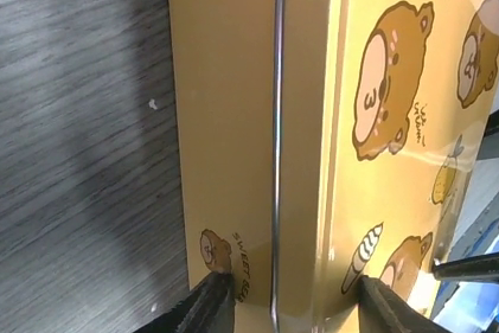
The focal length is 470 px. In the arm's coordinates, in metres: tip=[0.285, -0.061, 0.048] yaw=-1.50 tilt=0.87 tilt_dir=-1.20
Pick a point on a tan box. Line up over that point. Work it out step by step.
Tan box: at (400, 26)
Where the gripper would land: (294, 282)
Error right in the picture ≈ 0.017 m
Error up in the picture ≈ 0.077 m
Picture right, in the arm's axes = (cos(yaw), sin(yaw)) = (cos(-1.50), sin(-1.50)) = (0.071, -0.997)
Picture up, in the arm's axes = (-sin(yaw), cos(yaw)) = (0.997, 0.071)
Move = error right × picture right + error up × picture up = 0.017 × (0.071, -0.997) + 0.077 × (0.997, 0.071) = (0.078, -0.011) m
Target = tip + move = (0.285, -0.061) + (0.078, -0.011) = (0.363, -0.072) m
Length of the move = √(0.078² + (-0.011)²) = 0.079 m
Lined up before the move (within 0.02 m)? 0.079 ≥ 0.02, so no
